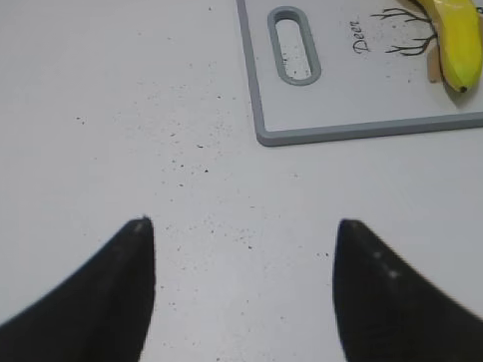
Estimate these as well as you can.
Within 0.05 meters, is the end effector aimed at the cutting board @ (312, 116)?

no

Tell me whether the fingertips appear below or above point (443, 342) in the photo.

above

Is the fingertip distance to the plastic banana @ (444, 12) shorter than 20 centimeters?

no

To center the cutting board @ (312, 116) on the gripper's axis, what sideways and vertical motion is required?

6.2 centimeters to the right, 6.7 centimeters down

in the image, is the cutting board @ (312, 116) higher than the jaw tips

yes

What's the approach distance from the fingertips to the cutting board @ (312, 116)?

29.6 centimeters

